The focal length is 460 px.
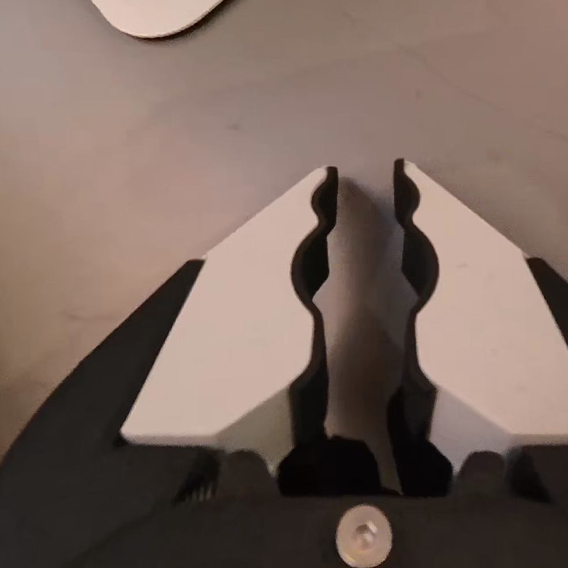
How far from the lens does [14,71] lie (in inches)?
8.05

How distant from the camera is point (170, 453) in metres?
0.069

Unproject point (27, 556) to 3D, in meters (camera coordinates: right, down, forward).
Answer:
(-0.027, 0.029, 0.062)

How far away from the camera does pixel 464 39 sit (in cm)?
14.1

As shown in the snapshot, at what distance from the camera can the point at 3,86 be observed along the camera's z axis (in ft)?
0.675

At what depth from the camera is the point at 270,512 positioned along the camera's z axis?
5.7 centimetres

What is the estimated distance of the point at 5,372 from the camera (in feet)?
0.623

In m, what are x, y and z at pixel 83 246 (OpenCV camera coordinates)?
(-0.070, -0.017, 0.185)

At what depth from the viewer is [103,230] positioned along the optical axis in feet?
0.598

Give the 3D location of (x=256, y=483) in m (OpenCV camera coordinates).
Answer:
(-0.002, 0.024, 0.063)

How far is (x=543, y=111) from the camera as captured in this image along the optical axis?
13.1cm

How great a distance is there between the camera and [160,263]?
17.3 centimetres
